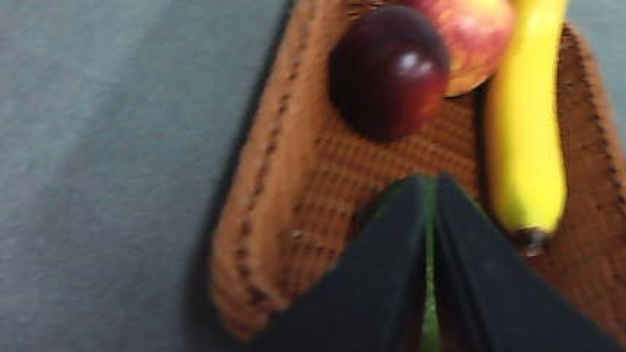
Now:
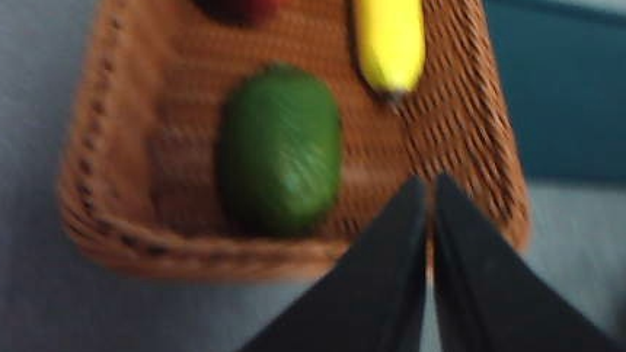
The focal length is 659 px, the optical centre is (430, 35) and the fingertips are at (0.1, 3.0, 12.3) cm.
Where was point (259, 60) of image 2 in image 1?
[387, 177]
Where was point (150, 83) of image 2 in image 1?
[294, 175]
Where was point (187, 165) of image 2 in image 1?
[312, 270]
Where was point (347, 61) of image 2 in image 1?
[475, 196]
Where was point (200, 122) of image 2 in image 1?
[328, 228]
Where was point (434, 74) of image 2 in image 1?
[573, 226]
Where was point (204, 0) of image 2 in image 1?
[346, 106]
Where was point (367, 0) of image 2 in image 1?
[506, 133]
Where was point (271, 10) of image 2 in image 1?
[415, 123]
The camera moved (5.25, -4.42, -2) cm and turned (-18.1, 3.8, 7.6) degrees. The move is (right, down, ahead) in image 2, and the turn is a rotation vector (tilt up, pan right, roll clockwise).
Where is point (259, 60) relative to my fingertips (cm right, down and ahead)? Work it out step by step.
Match in image 1: (387, 177)
Lens distortion: small
With the camera's turn undone = (387, 177) rotated by (18.1, -3.8, -7.6) degrees = (349, -26)
Disparity in x = 349 - 259 = 90 px
Pixels from centre = 349 - 430 = -81 px
Depth = (focal length × move right - pixels from centre × move ahead) / disparity = (659 × 5.25 - (-81) × (-2)) / 90 = (3459.75 - 162) / 90 = 3297.75 / 90 = 36.6 cm
Right of the camera = (x - centre x) × depth / focal length = (259 - 430) × 36.6 / 659 = -9.5 cm
Down from the camera = (y - centre y) × depth / focal length = (60 - 35) × 36.6 / 659 = 1.4 cm
From the fingertips = (right, down, depth) - fingertips = (-9.5, 1.4, 36.6) - (0.1, 3.0, 12.3) = (-9.6, -1.6, 24.3) cm
If I closed now, would that point be between the fingertips? no
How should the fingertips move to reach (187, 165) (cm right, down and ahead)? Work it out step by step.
Match in image 1: (312, 270)
Lens distortion: small
With the camera's turn undone = (312, 270) rotated by (18.1, -3.8, -7.6) degrees = (292, 70)
Disparity in x = 292 - 187 = 105 px
Pixels from centre = 292 - 430 = -138 px
Depth = (focal length × move right - pixels from centre × move ahead) / disparity = (659 × 5.25 - (-138) × (-2)) / 105 = (3459.75 - 276) / 105 = 3183.75 / 105 = 30.3 cm
Right of the camera = (x - centre x) × depth / focal length = (187 - 430) × 30.3 / 659 = -11.2 cm
Down from the camera = (y - centre y) × depth / focal length = (165 - 35) × 30.3 / 659 = 6.0 cm
From the fingertips = (right, down, depth) - fingertips = (-11.2, 6.0, 30.3) - (0.1, 3.0, 12.3) = (-11.3, 3.0, 18.0) cm
If I closed now, would that point be between the fingertips? no
